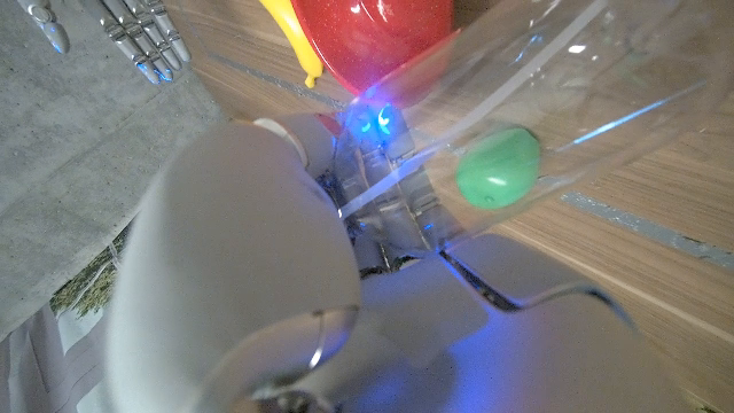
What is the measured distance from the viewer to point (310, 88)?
0.44m

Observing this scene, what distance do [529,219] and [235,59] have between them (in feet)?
1.99

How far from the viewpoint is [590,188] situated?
0.24 m

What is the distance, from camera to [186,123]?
32.87 inches

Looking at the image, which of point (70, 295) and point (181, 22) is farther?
point (70, 295)

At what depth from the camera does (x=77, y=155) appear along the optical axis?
67.7 cm

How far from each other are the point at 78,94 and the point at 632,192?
1049 mm

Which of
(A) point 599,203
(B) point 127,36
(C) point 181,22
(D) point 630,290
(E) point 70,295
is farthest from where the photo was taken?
(E) point 70,295

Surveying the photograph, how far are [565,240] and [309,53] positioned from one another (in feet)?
1.24

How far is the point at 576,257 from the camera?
31.3cm

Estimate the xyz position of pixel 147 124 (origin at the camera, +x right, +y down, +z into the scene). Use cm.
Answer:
(-63.4, -24.0, 76.1)

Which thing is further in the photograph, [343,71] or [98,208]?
[98,208]

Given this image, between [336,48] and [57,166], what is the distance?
848 millimetres

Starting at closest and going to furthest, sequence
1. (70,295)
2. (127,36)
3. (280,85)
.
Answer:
(127,36)
(280,85)
(70,295)

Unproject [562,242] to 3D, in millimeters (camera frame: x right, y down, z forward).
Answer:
(243, 33, 310)

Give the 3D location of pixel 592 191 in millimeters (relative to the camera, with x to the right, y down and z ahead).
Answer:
(217, -19, 241)

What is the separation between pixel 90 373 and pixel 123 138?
0.55m

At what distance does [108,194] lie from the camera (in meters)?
0.76

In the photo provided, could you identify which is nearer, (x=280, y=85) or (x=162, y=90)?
(x=280, y=85)

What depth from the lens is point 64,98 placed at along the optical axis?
62.0 cm

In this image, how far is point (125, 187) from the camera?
2.571 ft

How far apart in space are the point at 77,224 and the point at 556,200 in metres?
1.12

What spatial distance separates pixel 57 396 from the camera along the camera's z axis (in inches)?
22.18
